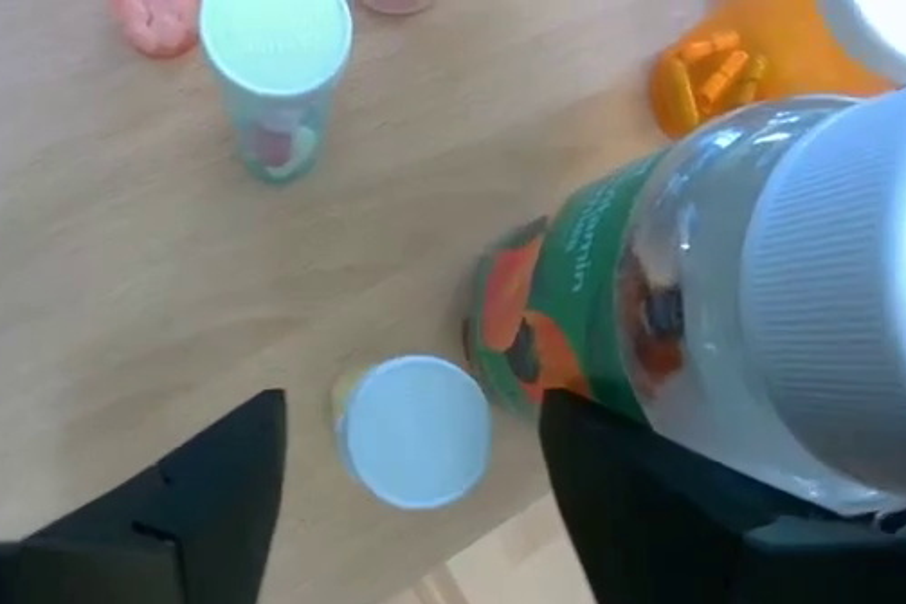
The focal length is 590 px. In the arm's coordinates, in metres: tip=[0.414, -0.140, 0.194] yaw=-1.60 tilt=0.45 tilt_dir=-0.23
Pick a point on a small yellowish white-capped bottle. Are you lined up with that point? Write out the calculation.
Small yellowish white-capped bottle: pixel (415, 430)
Spot straight below the gripper: (428, 421)
Offset right in the image ≈ -0.003 m
Offset up in the image ≈ -0.001 m
Image right, in the arm's axes = (cos(yaw), sin(yaw)) = (cos(-1.60), sin(-1.60)) = (-0.029, -1.000)
Image up, in the arm's axes = (-sin(yaw), cos(yaw)) = (1.000, -0.029)
Move = offset right × image right + offset up × image up = -0.003 × (-0.029, -1.000) + (-0.001) × (1.000, -0.029) = (-0.001, 0.003) m
New position = tip + move = (0.414, -0.140) + (-0.001, 0.003) = (0.413, -0.137) m
Distance to move = √((-0.001)² + 0.003²) = 0.003 m
Lined up (within 0.02 m)? 0.003 < 0.02, so yes
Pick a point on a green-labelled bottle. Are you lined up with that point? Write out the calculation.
Green-labelled bottle: pixel (647, 296)
Spot straight below the gripper: (428, 421)
Offset right in the image ≈ 0.025 m
Offset up in the image ≈ 0.020 m
Image right, in the arm's axes = (cos(yaw), sin(yaw)) = (cos(-1.60), sin(-1.60)) = (-0.029, -1.000)
Image up, in the arm's axes = (-sin(yaw), cos(yaw)) = (1.000, -0.029)
Move = offset right × image right + offset up × image up = 0.025 × (-0.029, -1.000) + 0.020 × (1.000, -0.029) = (0.019, -0.026) m
New position = tip + move = (0.414, -0.140) + (0.019, -0.026) = (0.433, -0.166) m
Distance to move = √(0.019² + (-0.026)²) = 0.032 m
Lined up (within 0.02 m)? 0.032 ≥ 0.02, so no
